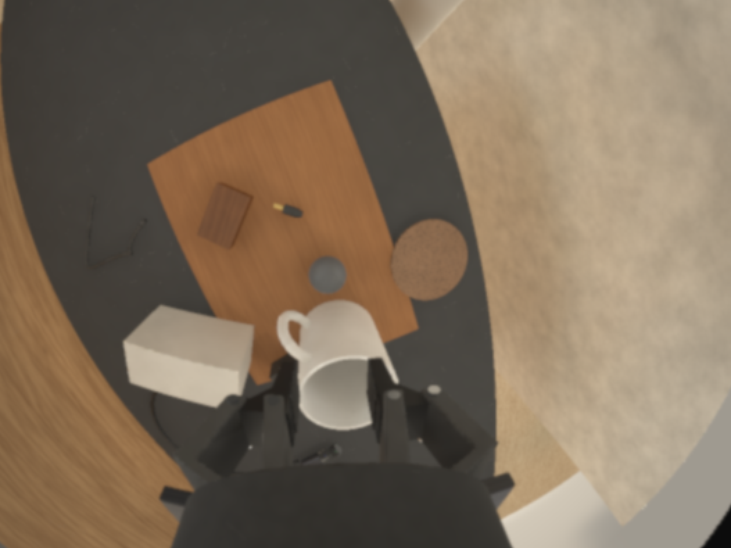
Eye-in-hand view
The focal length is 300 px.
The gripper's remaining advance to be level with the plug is 19.8 centimeters.
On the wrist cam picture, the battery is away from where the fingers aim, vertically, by 32.7 centimeters down.
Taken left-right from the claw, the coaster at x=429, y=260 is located 11.8 centimeters to the right.
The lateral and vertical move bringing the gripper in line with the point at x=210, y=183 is 12.8 centimeters to the left and 7.8 centimeters up.
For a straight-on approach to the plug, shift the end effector 4.0 centimeters to the left and 4.8 centimeters up.
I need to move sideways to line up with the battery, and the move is 0.5 centimeters to the left.
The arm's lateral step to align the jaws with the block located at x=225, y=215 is 10.5 centimeters to the left.
